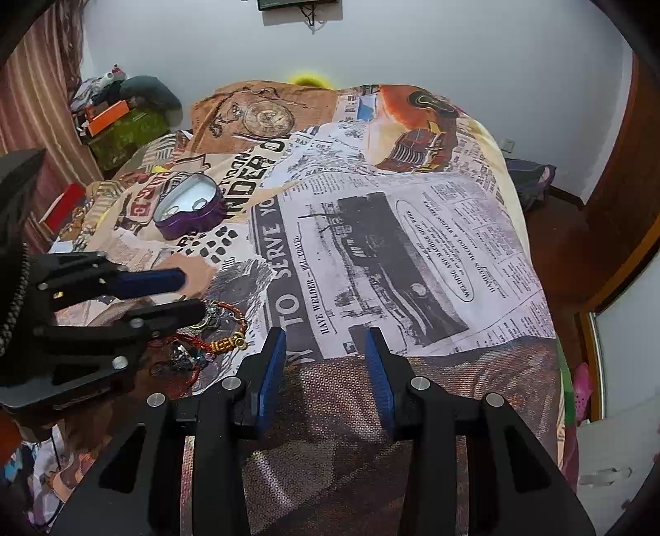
[INFO] nearer to lens (pixel 375,254 / pixel 161,239): pixel 375,254
[INFO] larger camera distance pixel 446,92 or pixel 445,262: pixel 446,92
[INFO] camera range to pixel 292,319 (centimetres): 16.1
[INFO] pixel 219,410 depth estimate (centimetres): 6.2
[INFO] distance pixel 161,239 to pixel 292,319 (centimetres): 25.1
[INFO] pixel 181,232 / pixel 375,254 distance (centimetres): 24.1
